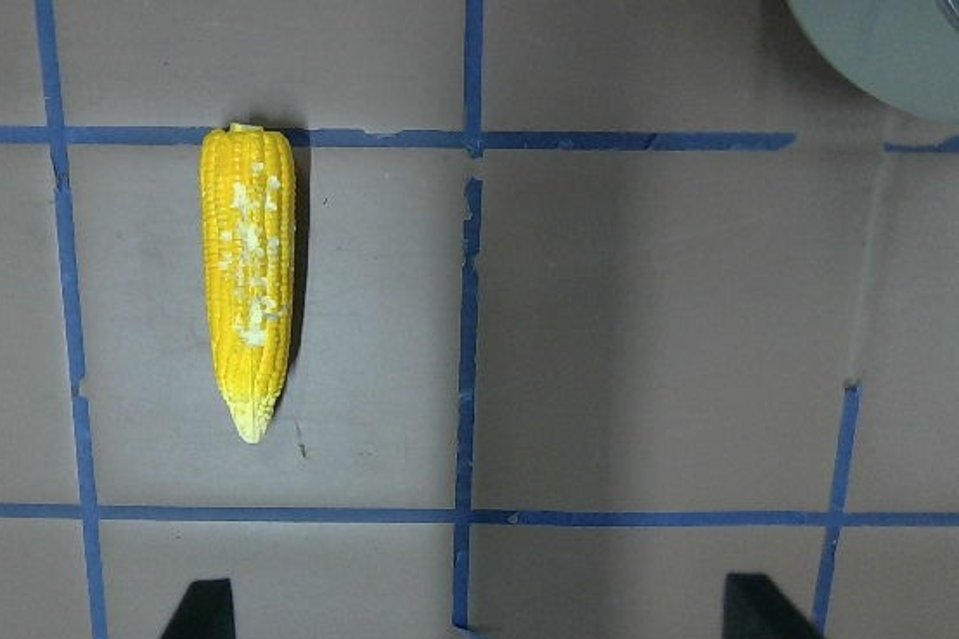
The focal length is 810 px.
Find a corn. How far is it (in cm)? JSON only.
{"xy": [244, 158], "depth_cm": 42.0}
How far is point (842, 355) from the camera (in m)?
0.499
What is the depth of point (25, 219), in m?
0.479
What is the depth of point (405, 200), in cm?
47.5
